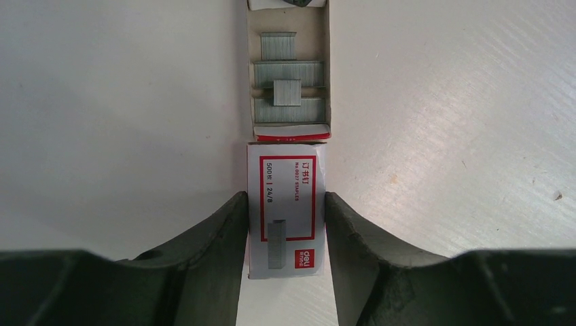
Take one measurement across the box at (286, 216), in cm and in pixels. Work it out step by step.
Actual size: about 6.6 cm
Endpoints: (286, 142), (286, 276)
Apparent size = 276 - 142 = 134 px
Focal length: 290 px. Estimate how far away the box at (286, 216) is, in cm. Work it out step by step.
Depth = focal length * actual size / apparent size = 290 * 6.6 / 134 = 14.3 cm
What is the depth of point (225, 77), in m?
0.143
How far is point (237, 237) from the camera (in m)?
0.112
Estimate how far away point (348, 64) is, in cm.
14.7
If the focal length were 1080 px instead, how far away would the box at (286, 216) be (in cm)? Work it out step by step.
Depth = focal length * actual size / apparent size = 1080 * 6.6 / 134 = 53.2 cm
